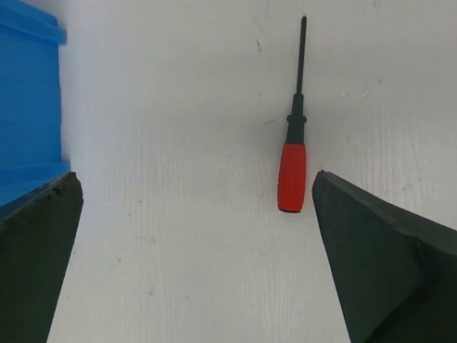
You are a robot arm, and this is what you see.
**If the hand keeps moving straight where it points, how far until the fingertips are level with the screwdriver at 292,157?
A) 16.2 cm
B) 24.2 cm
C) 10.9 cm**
C)

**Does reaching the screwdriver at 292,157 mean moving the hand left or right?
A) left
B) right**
B)

